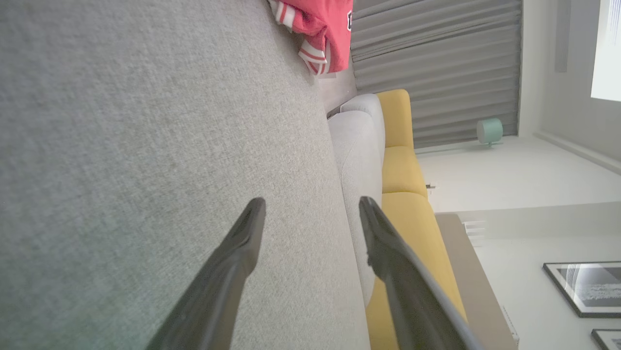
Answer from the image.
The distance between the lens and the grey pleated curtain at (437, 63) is 3.15 meters.
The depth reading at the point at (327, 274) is 0.28 meters.
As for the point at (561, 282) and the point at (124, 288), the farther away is the point at (561, 282).
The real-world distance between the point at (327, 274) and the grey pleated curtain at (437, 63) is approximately 3.76 meters.
